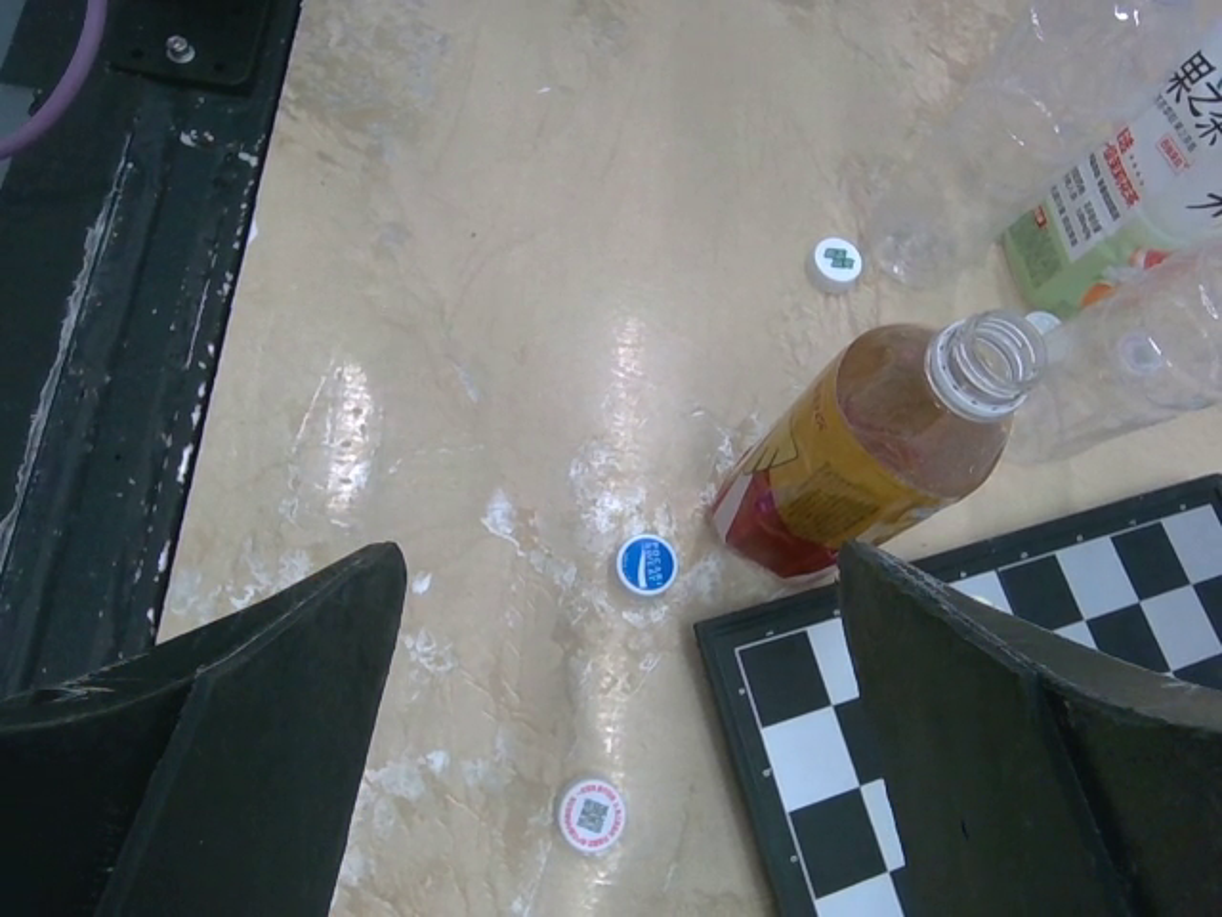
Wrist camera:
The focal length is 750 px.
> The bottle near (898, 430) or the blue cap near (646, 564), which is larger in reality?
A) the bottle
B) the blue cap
A)
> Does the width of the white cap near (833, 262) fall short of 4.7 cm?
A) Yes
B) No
A)
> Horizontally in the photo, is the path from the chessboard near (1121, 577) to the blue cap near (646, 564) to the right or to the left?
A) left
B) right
A)
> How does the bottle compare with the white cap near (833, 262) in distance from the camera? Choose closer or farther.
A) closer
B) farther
A)
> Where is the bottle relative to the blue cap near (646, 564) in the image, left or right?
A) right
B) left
A)
